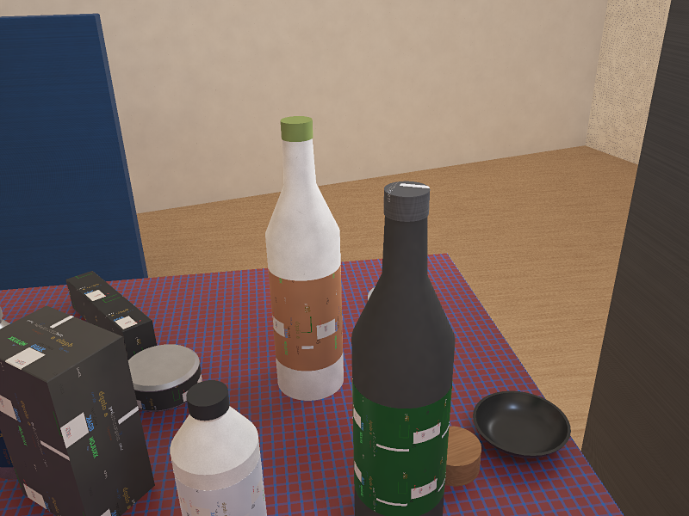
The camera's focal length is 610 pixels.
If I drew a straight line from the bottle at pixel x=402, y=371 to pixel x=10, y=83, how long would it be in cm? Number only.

228.3

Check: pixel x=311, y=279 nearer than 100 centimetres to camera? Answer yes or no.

yes

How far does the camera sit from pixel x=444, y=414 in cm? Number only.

45.6

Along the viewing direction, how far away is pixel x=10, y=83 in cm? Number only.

220.4

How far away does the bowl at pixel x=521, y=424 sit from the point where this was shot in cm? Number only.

62.8

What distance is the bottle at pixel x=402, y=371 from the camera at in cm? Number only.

42.0

